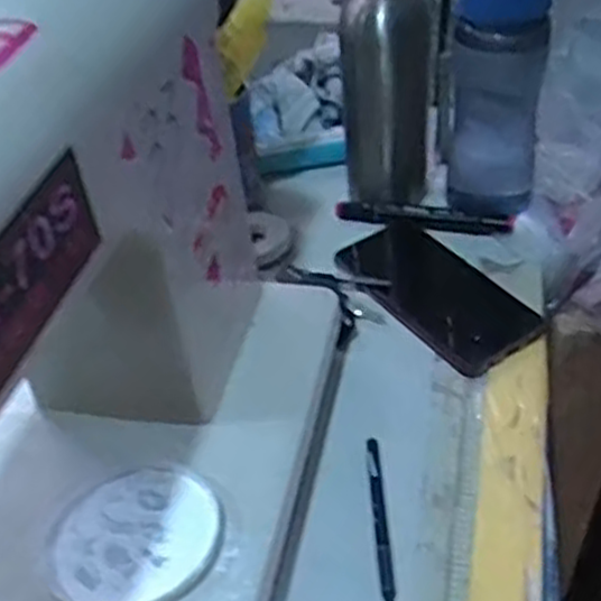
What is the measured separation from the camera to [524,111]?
690 mm

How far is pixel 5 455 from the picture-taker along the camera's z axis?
1.656 ft

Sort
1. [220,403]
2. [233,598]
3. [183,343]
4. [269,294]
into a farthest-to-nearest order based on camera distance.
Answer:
[269,294] → [220,403] → [183,343] → [233,598]

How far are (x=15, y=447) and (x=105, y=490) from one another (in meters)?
0.07

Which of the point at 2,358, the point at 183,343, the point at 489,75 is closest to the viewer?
the point at 2,358

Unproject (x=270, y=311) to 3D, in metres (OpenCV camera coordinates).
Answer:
(-0.019, 0.007, 0.565)

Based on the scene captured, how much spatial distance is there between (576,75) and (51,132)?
56.7 cm

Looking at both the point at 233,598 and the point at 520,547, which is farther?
the point at 520,547

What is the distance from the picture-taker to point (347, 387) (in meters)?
0.57

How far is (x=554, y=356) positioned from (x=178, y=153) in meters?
0.35

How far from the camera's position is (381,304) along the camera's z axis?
0.65 metres

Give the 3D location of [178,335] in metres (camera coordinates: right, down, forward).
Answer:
(-0.063, 0.019, 0.457)

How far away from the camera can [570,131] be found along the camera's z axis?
0.72 m

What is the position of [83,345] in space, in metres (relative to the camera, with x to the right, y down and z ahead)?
(-0.116, 0.025, 0.473)

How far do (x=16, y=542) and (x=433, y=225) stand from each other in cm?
41.1

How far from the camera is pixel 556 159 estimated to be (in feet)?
2.35

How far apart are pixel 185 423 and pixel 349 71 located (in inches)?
13.22

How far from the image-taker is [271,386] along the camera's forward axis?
517mm

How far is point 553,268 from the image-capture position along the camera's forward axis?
2.248ft

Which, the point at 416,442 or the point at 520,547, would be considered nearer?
the point at 520,547

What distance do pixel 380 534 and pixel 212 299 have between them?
6.61 inches

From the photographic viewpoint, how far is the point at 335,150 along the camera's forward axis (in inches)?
30.69
